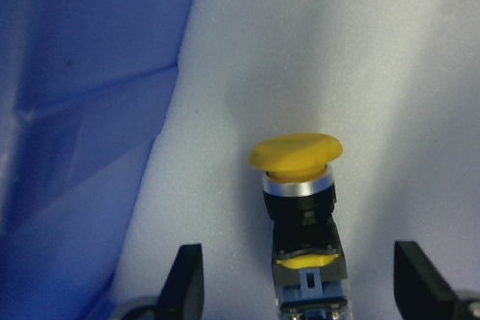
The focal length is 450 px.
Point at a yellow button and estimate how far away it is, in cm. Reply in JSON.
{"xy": [295, 157], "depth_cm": 17.5}
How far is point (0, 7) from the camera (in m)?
0.091
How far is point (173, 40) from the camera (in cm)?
18.8
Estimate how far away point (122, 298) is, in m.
0.224
